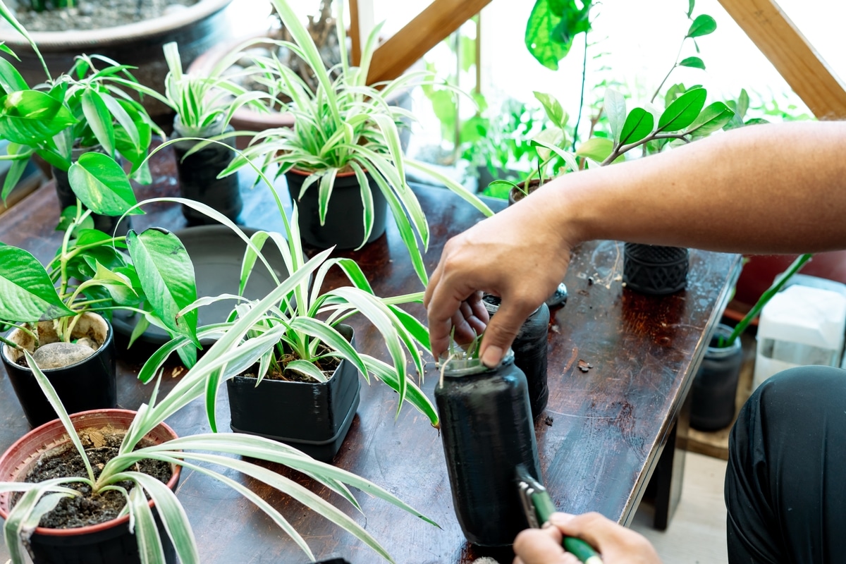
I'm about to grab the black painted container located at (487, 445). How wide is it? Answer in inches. Somewhere near 3.0 inches.
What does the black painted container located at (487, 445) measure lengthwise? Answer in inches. around 6.0 inches
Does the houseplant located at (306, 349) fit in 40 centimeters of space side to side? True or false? true
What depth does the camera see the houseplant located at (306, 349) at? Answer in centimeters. Roughly 110.9 centimeters from the viewpoint.
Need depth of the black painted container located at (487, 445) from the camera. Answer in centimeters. It's 97.7 centimeters away.
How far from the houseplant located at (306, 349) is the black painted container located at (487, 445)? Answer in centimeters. Roughly 21.9 centimeters in a straight line.
